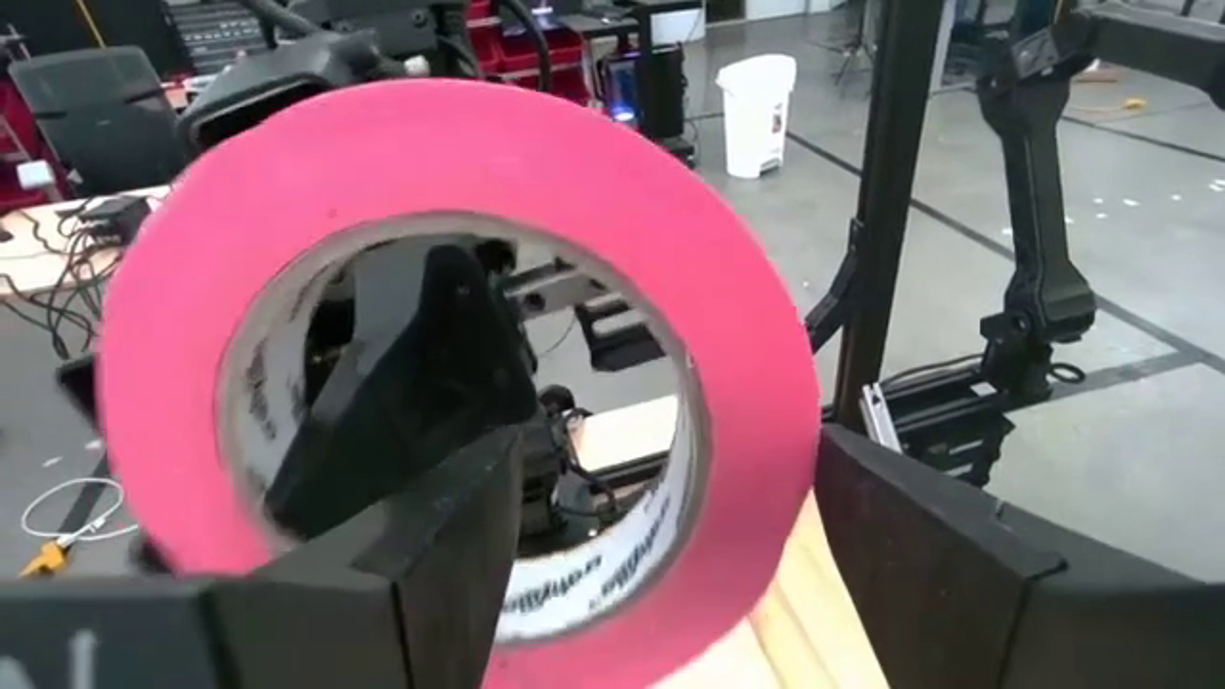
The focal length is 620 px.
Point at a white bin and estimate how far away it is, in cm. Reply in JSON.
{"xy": [755, 79], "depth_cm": 355.8}
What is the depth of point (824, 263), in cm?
294.9
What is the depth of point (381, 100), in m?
0.085
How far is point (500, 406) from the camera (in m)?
0.174
